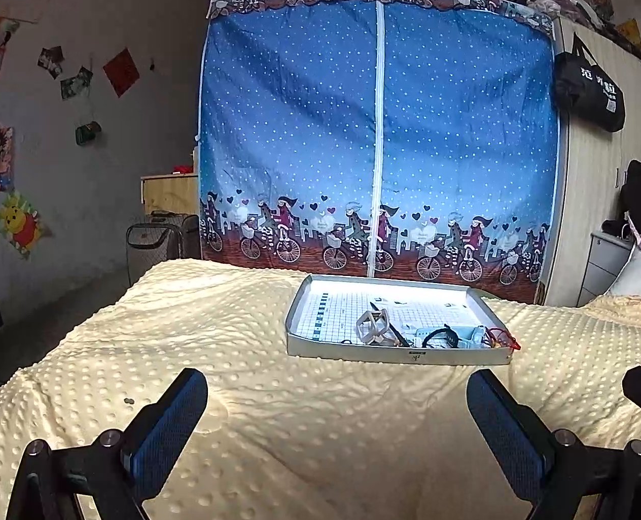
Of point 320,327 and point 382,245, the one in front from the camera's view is point 320,327.
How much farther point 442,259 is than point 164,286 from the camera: 20.2 inches.
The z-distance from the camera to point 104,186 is 75.5 inches.
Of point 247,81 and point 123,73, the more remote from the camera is point 123,73.
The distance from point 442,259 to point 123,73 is 105.7 inches.
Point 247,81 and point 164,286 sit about 37.9 inches from each other.
